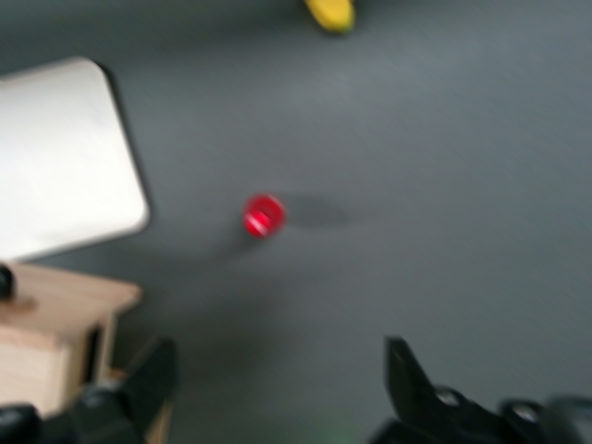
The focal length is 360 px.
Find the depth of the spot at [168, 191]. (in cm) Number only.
57.4
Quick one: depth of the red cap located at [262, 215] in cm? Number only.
41.1
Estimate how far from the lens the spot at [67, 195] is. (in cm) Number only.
57.1
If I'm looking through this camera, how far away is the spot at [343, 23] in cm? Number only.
51.7
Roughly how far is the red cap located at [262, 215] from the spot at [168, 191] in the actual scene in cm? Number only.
23.7
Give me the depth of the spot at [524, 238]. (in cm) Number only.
59.4
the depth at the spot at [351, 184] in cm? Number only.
57.8
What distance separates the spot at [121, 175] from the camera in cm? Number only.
57.0
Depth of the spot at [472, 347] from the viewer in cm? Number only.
61.9
